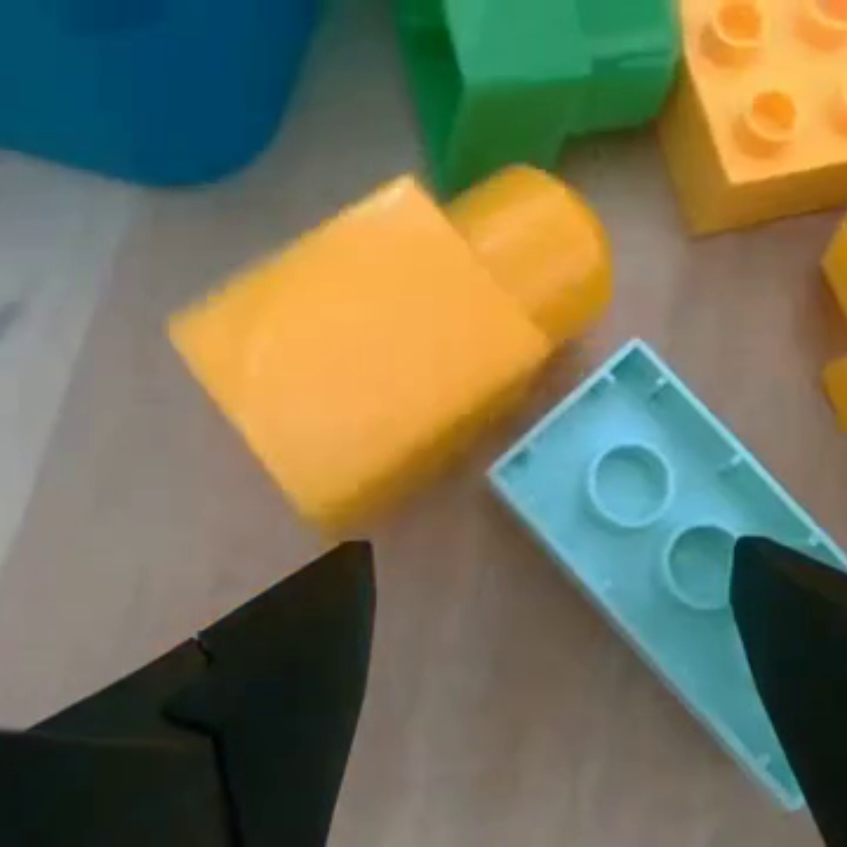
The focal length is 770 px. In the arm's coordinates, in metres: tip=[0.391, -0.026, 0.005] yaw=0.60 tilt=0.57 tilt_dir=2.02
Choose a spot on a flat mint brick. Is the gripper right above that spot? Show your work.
Flat mint brick: at (662, 554)
Where the gripper would land: (534, 569)
Gap right in the image: about 0.017 m
Gap up in the image: about 0.002 m
Image right, in the arm's axes = (cos(yaw), sin(yaw)) = (cos(0.60), sin(0.60)) = (0.825, 0.565)
Image up, in the arm's axes = (-sin(yaw), cos(yaw)) = (-0.565, 0.825)
Move = gap right * image right + gap up * image up = 0.017 * (0.825, 0.565) + 0.002 * (-0.565, 0.825) = (0.013, 0.011) m
Goal = tip + move = (0.391, -0.026) + (0.013, 0.011) = (0.404, -0.015) m
Distance to move = sqrt(0.013^2 + 0.011^2) = 0.017 m
Lined up (within 0.02 m)? 0.017 < 0.02, so yes
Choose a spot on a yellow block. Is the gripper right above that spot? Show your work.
Yellow block: at (389, 342)
Where the gripper would land: (534, 569)
Gap right in the image: about -0.023 m
Gap up in the image: about 0.028 m
Image right, in the arm's axes = (cos(yaw), sin(yaw)) = (cos(0.60), sin(0.60)) = (0.825, 0.565)
Image up, in the arm's axes = (-sin(yaw), cos(yaw)) = (-0.565, 0.825)
Move = gap right * image right + gap up * image up = -0.023 * (0.825, 0.565) + 0.028 * (-0.565, 0.825) = (-0.035, 0.010) m
Goal = tip + move = (0.391, -0.026) + (-0.035, 0.010) = (0.356, -0.016) m
Distance to move = sqrt((-0.035)^2 + 0.010^2) = 0.036 m
Lined up (within 0.02 m)? 0.036 >= 0.02, so no
